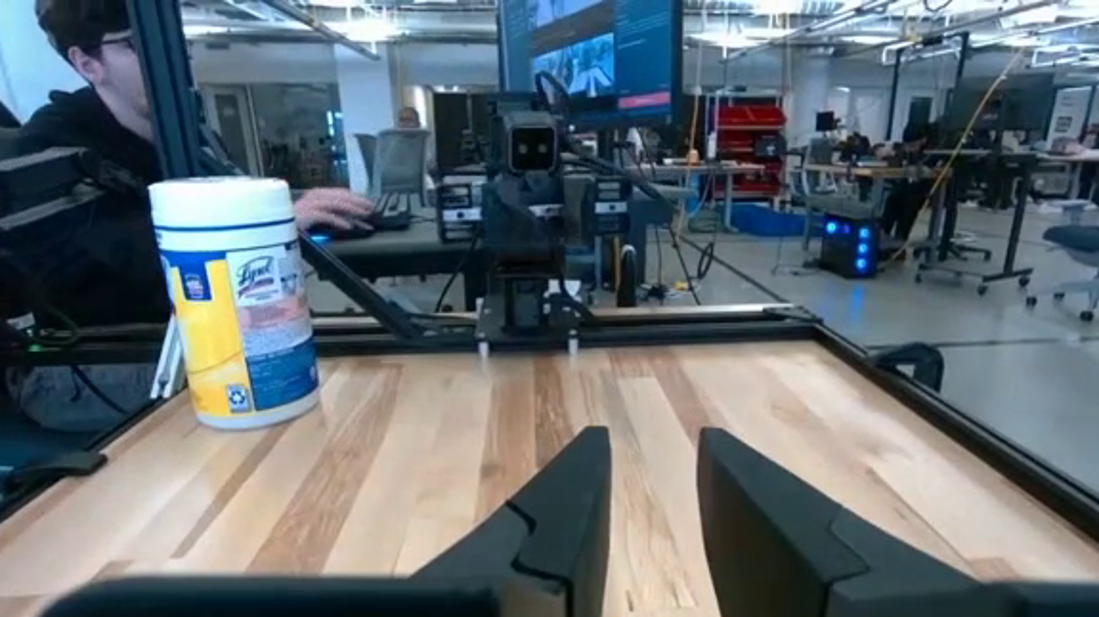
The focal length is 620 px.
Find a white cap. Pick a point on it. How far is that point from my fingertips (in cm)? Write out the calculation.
Where the fingertips would meet: pixel (655, 453), depth ≈ 10.9 cm
White cap: pixel (218, 203), depth ≈ 49.5 cm
Forward = object depth − fingertip depth = 49.5 − 10.9 = 38.6 cm
Right of the fingertips ≈ -31.2 cm
Down from the fingertips ≈ -13.4 cm
Total distance = √(forward² + right² + down²) = √(38.6² + (-31.2)² + (-13.4)²) = 51.4 cm
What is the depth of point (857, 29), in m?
5.252
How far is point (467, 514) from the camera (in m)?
0.432
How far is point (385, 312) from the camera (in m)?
0.740
